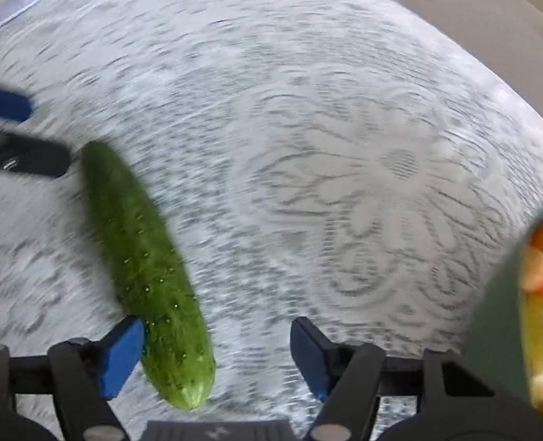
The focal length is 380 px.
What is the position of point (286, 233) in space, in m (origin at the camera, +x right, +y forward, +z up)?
(0.009, 0.236, -0.008)

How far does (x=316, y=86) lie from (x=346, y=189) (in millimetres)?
110

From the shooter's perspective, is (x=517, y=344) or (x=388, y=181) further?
(x=388, y=181)

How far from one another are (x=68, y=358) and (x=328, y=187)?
0.211m

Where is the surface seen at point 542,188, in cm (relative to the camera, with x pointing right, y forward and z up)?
(27.6, 31.9, 3.4)

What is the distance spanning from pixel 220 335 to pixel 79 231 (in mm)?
104

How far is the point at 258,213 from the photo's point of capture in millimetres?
240

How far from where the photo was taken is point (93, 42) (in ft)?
1.029

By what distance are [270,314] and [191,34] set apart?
0.902ft

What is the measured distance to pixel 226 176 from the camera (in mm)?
252

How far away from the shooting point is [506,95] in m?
0.400

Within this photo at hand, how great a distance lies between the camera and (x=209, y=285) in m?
0.209

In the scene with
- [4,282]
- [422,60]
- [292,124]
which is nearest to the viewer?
[4,282]

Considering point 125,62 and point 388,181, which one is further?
point 125,62

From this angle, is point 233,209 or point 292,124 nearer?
point 233,209

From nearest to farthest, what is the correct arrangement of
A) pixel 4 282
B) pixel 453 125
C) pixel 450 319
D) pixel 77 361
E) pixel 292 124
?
pixel 77 361 < pixel 4 282 < pixel 450 319 < pixel 292 124 < pixel 453 125

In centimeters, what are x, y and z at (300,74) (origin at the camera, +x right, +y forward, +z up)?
(2.8, 32.5, 12.9)

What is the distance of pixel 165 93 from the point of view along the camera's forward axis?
286 mm

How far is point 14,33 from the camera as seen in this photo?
12.32 inches

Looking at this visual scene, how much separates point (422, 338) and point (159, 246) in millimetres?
162

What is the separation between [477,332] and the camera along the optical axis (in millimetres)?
183

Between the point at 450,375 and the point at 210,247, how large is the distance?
163 millimetres

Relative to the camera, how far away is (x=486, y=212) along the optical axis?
281mm
